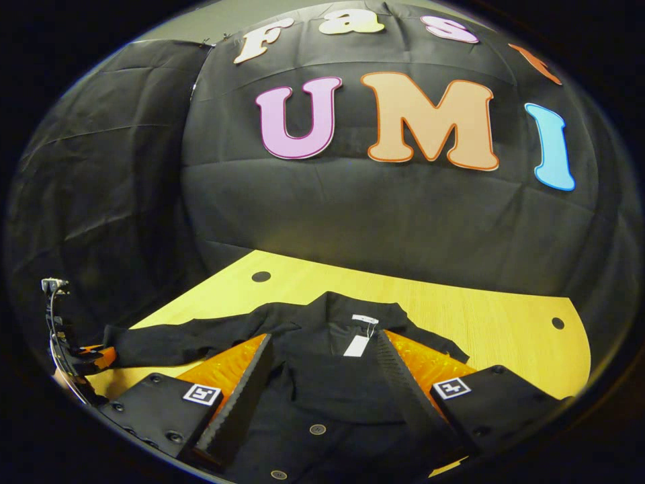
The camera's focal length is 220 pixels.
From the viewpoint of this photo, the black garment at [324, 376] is 0.268 metres away.
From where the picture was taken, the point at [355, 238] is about 0.636 metres away.
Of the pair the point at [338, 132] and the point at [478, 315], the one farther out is the point at [338, 132].
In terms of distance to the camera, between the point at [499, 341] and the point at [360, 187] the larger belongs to the point at [360, 187].
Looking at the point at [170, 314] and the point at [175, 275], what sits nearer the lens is the point at [170, 314].
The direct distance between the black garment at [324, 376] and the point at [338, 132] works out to 0.634 metres.
